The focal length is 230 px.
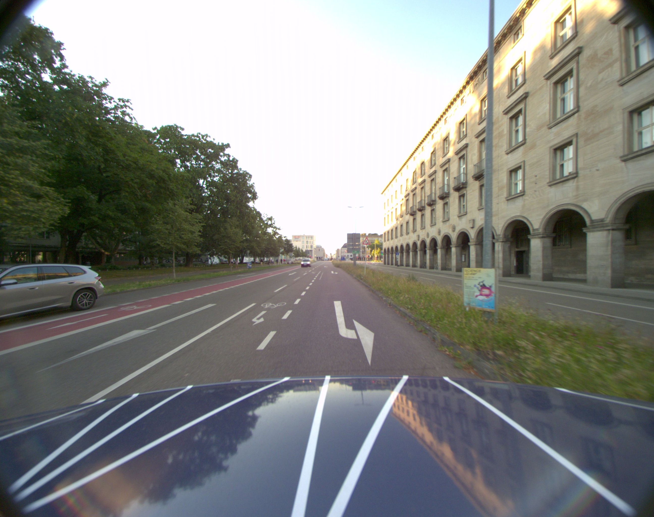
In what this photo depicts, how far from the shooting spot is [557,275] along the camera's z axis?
59.5ft

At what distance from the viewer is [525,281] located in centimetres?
1646

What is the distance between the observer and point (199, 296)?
11.0 metres

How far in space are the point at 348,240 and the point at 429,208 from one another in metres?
12.9

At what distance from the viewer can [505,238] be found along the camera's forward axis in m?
19.3

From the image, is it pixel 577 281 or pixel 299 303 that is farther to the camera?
pixel 577 281

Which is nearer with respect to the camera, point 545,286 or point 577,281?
point 545,286

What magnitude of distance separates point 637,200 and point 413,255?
30.0m

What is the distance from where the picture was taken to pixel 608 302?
9.39m

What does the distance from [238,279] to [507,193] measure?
23866 millimetres

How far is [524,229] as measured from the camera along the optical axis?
21.5 metres

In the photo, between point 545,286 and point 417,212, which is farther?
point 417,212

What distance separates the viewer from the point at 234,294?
11.3 metres

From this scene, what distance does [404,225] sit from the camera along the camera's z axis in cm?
4568

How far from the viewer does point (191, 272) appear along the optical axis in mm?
27535

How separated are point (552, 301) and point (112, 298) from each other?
1982 cm

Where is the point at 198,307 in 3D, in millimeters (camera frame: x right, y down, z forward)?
(-4786, 1694, 8487)

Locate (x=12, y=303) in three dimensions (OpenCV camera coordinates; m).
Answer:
(-8.25, 1.09, 6.00)

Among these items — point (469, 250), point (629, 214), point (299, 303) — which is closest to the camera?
point (299, 303)

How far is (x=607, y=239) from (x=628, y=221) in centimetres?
410

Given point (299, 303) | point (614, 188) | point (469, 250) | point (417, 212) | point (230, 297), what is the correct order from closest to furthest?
point (299, 303) < point (230, 297) < point (614, 188) < point (469, 250) < point (417, 212)

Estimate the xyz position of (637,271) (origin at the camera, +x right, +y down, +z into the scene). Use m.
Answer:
(18.19, 0.61, 13.51)

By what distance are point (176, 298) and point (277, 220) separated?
5840 centimetres
